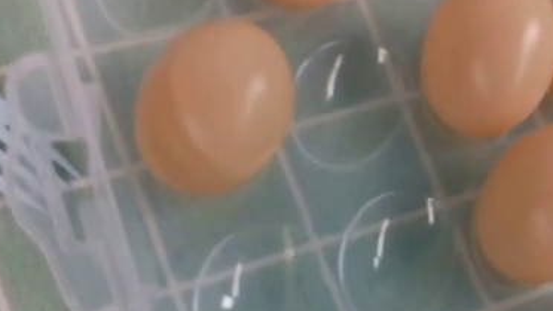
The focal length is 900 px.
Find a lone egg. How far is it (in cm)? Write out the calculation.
Position in the image: (211, 106)
Opposite edges: (157, 178), (272, 38)
Size in pixels = √((272 − 157)² + (178 − 38)²) = 181 px
Physical size ≈ 5.4 cm
Depth = focal length × physical size / size in pixels = 900 × 5.4 / 181 = 26.9 cm
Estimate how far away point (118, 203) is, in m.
0.286
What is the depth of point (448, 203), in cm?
31.0
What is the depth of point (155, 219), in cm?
28.7
